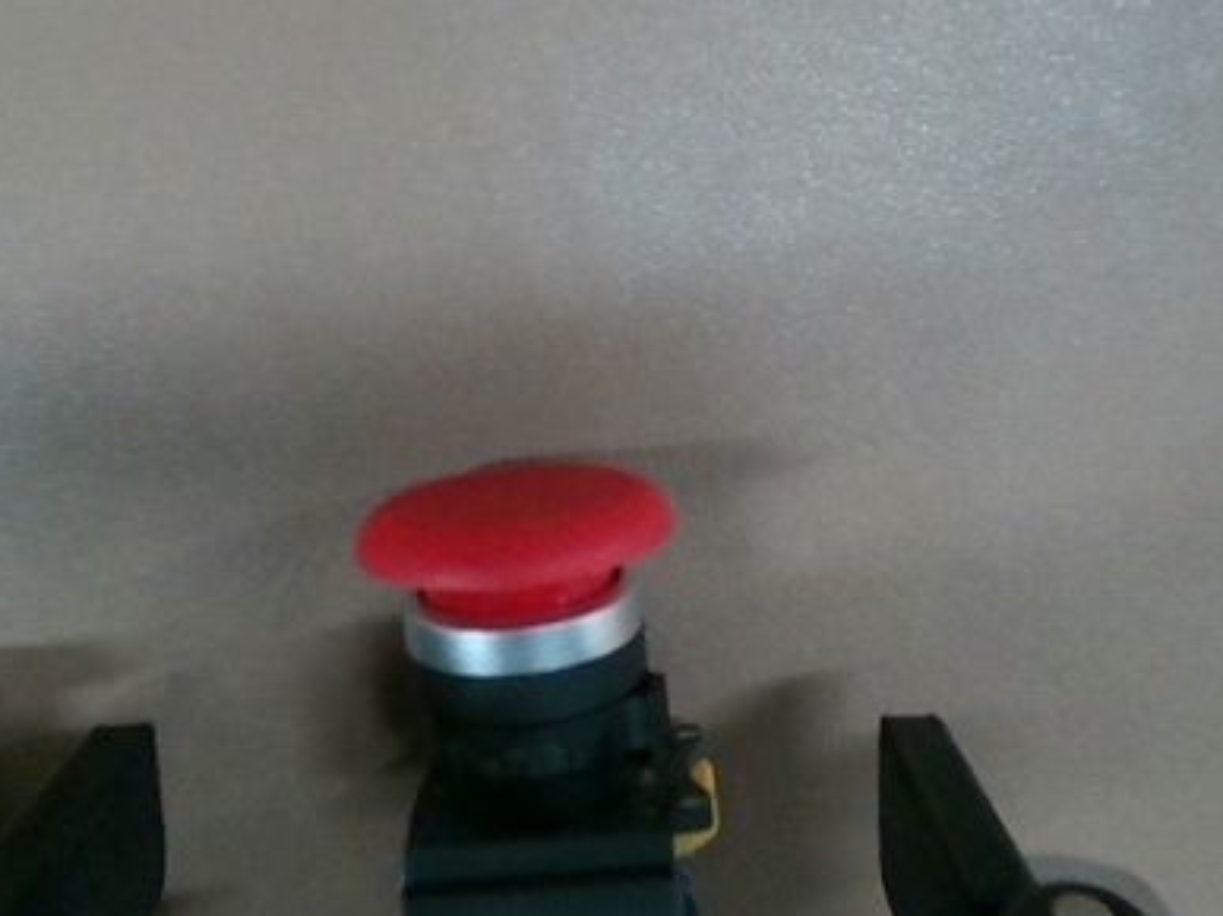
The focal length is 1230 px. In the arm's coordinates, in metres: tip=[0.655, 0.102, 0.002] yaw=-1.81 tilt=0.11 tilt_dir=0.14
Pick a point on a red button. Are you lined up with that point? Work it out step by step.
Red button: at (513, 614)
Spot straight below the gripper: (521, 743)
Error right in the image ≈ 0.001 m
Error up in the image ≈ 0.021 m
Image right, in the arm's axes = (cos(yaw), sin(yaw)) = (cos(-1.81), sin(-1.81)) = (-0.237, -0.972)
Image up, in the arm's axes = (-sin(yaw), cos(yaw)) = (0.972, -0.237)
Move = error right × image right + error up × image up = 0.001 × (-0.237, -0.972) + 0.021 × (0.972, -0.237) = (0.020, -0.006) m
Goal = tip + move = (0.655, 0.102) + (0.020, -0.006) = (0.675, 0.096) m
Length of the move = √(0.020² + (-0.006)²) = 0.021 m
Lined up (within 0.02 m)? 0.021 ≥ 0.02, so no
